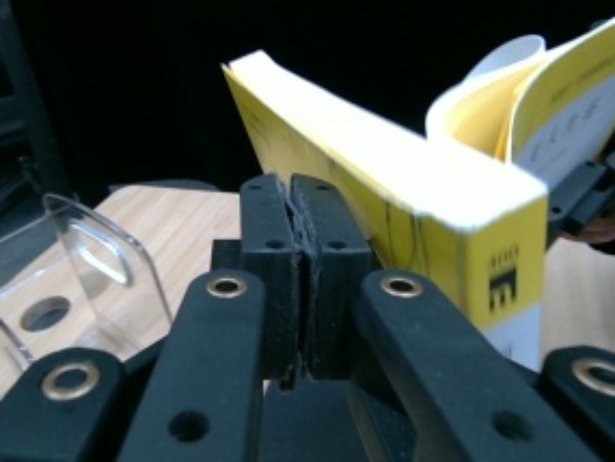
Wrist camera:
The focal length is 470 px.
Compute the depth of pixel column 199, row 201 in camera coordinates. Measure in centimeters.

59.0 centimeters

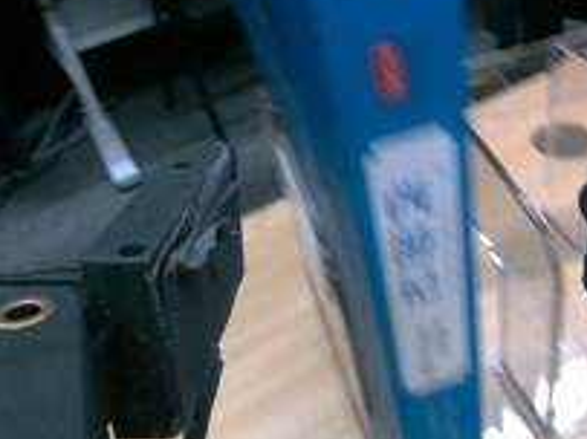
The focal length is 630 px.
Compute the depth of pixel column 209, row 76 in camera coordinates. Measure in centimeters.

213.3 centimeters

